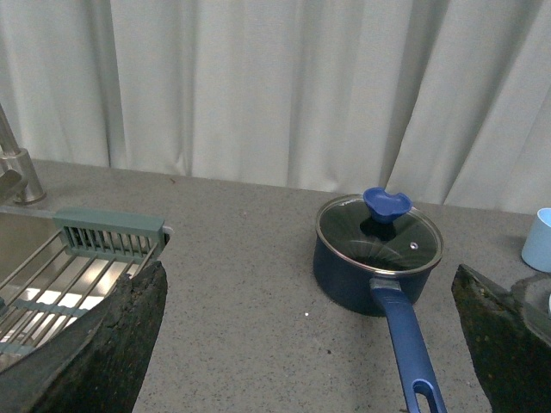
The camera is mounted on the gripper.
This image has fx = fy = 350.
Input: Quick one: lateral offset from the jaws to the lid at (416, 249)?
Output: Right by 171 millimeters.
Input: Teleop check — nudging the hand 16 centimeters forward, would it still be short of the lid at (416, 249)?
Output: Yes.
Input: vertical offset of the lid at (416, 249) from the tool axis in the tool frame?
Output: Down by 195 millimeters.
